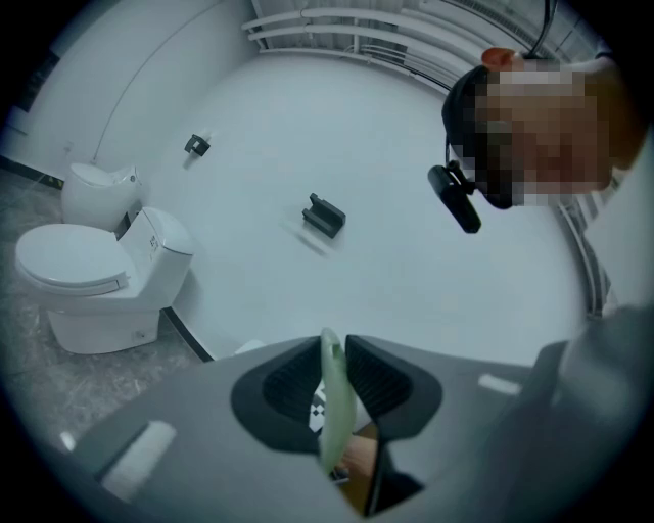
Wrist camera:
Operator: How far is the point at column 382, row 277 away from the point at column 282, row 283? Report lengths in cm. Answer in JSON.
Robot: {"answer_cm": 44.5}
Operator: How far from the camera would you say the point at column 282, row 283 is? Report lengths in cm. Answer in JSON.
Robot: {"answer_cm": 67.4}
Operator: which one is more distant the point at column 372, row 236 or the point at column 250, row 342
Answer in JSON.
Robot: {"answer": "point at column 372, row 236"}
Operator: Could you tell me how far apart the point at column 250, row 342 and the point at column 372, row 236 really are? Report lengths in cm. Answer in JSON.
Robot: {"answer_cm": 66.4}
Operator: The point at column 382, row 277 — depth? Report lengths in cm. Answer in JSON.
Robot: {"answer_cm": 64.4}
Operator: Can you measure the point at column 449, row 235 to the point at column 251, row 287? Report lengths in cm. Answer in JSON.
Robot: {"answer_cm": 98.4}
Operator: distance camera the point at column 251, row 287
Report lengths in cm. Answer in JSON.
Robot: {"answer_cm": 68.3}
